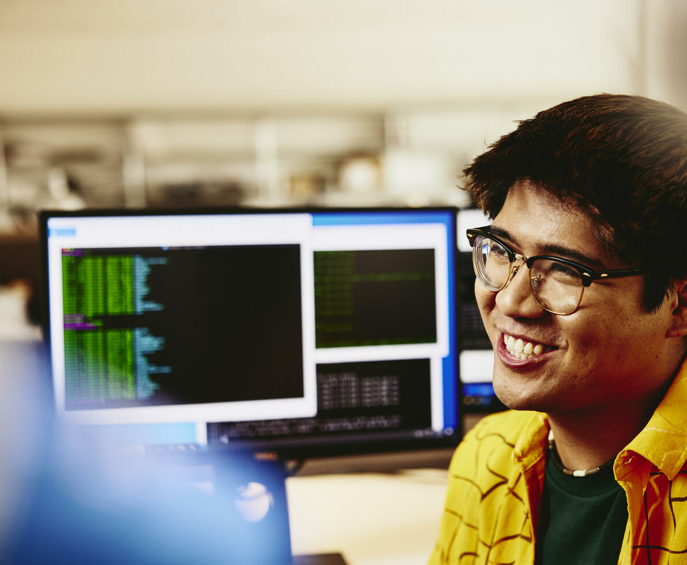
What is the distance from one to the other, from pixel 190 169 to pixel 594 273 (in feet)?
14.4

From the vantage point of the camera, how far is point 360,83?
4.69 m

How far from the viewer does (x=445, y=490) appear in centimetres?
116

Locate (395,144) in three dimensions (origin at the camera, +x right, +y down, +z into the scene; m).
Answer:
(0.42, -1.11, 4.75)

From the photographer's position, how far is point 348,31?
4.65 metres

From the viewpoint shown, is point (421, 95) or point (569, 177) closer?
point (569, 177)

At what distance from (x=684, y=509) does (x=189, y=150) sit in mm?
4620

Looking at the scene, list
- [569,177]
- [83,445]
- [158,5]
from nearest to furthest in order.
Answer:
[569,177] < [83,445] < [158,5]

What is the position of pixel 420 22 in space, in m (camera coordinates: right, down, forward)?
(0.61, -2.06, 4.69)

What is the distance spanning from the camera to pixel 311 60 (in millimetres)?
4652

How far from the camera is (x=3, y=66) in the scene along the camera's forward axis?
4.52 metres

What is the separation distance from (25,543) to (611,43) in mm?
5354

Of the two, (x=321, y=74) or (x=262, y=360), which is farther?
(x=321, y=74)

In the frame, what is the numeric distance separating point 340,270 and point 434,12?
4332 millimetres

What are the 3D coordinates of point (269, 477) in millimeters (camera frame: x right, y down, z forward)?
(-124, 328, 993)

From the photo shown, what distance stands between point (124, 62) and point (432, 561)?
461cm

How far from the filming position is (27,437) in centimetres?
98

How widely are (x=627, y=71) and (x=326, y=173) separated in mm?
2637

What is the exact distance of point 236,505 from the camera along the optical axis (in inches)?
38.3

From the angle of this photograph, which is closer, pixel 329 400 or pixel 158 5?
pixel 329 400

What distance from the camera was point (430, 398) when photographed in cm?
101

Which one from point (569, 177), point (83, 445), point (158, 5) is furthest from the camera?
point (158, 5)

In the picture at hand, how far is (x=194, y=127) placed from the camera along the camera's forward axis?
15.5 feet
